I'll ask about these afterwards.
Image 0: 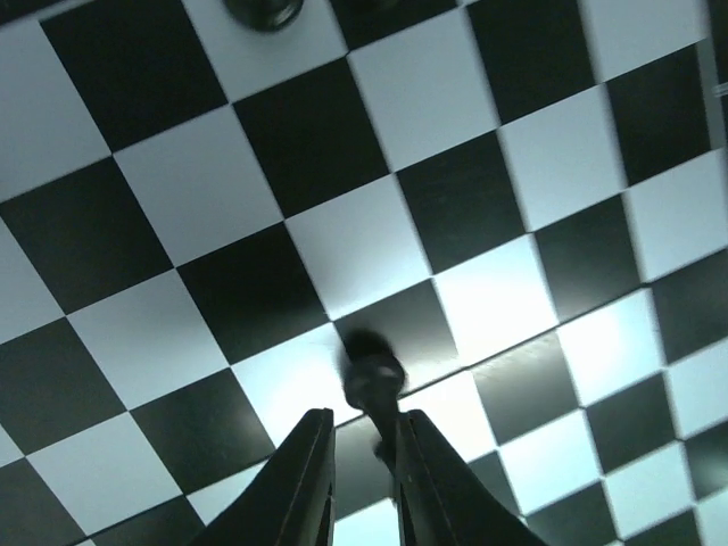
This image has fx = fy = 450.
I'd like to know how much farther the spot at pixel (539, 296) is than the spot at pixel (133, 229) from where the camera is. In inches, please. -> Around 0.9 inches deeper.
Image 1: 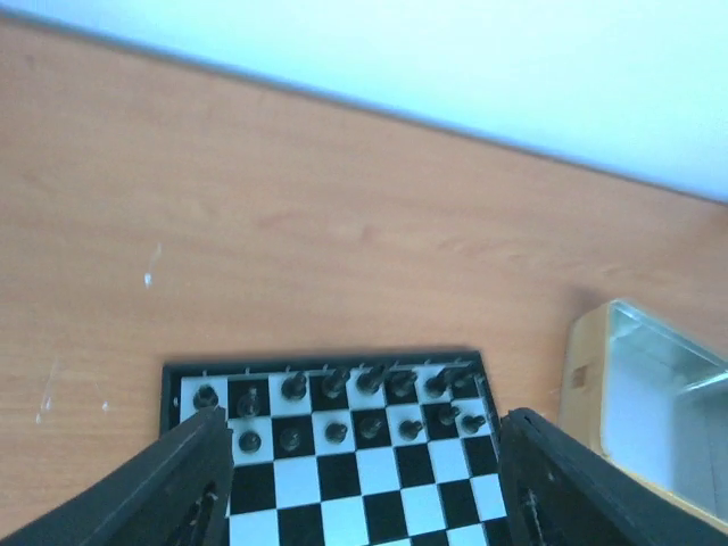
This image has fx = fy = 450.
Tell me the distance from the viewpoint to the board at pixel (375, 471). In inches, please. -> It's roughly 13.4 inches from the lens.
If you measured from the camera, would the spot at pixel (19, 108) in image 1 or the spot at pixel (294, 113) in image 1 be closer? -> The closer one is the spot at pixel (19, 108) in image 1.
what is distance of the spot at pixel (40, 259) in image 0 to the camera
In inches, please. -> Around 4.4 inches.
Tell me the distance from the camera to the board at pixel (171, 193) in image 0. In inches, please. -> I'd say 4.4 inches.
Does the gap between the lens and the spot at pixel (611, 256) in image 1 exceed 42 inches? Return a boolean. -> False
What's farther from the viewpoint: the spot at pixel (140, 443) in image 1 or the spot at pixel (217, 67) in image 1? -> My answer is the spot at pixel (217, 67) in image 1.
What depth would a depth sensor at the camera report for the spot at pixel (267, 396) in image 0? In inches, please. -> The camera is 5.1 inches from the spot at pixel (267, 396) in image 0.
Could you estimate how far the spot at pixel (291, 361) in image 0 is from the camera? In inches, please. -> 5.1 inches, roughly.
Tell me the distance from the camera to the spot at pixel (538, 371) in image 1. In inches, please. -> About 18.0 inches from the camera.
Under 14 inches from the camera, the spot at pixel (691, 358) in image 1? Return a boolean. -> False
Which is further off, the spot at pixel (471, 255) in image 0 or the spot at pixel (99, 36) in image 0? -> It would be the spot at pixel (471, 255) in image 0.
